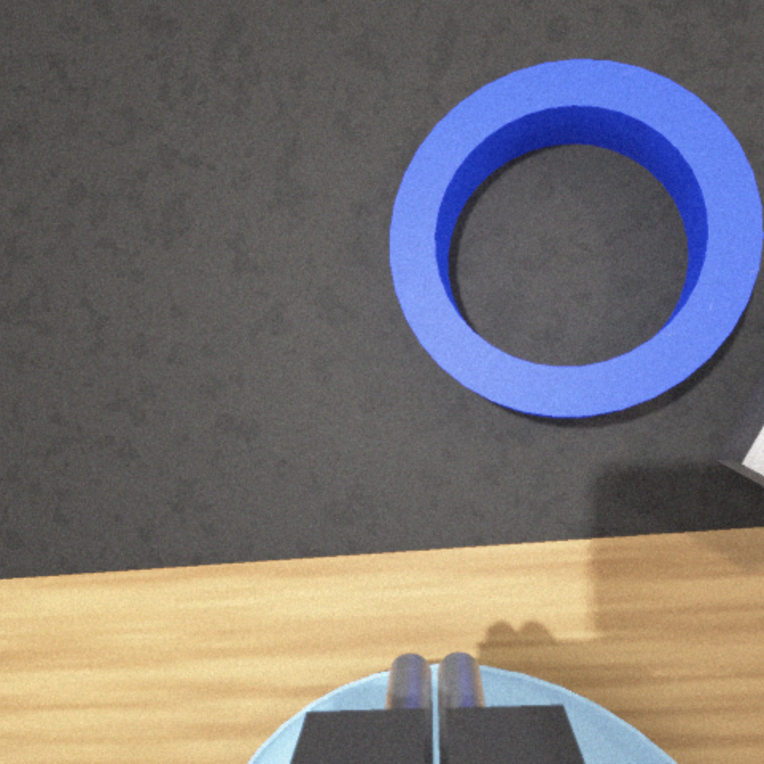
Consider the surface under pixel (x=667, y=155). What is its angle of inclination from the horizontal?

90 deg

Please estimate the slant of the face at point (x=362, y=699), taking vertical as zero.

61 deg

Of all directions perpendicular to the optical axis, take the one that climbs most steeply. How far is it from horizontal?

16 deg

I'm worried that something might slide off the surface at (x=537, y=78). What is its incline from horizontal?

0 deg

